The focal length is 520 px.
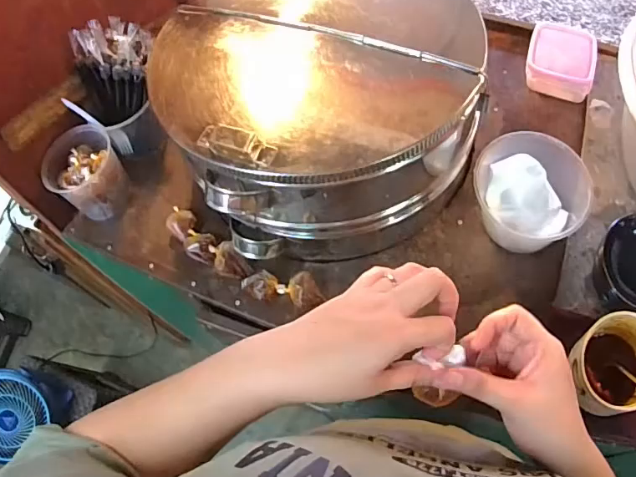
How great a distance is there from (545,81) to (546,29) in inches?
4.43

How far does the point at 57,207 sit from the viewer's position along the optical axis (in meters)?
0.69

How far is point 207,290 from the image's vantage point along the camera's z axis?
65.8 cm

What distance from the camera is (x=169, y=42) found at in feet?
1.93

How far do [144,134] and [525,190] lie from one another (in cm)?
56.4

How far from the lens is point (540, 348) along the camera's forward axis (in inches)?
13.43

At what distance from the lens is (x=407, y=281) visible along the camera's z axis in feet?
1.16

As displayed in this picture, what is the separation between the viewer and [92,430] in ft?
1.17

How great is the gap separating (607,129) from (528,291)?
290 millimetres

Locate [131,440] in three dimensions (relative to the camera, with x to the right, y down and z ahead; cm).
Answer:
(-13.5, 15.1, 34.1)

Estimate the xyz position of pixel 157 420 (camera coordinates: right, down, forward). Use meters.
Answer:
(-0.115, 0.133, 0.345)

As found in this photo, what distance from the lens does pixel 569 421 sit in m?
0.33

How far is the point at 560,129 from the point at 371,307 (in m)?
0.50

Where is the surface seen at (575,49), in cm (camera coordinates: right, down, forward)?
(40.3, -28.7, 68.9)

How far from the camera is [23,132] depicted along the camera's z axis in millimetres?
621

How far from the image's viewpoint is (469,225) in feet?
2.14

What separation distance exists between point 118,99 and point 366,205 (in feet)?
1.31
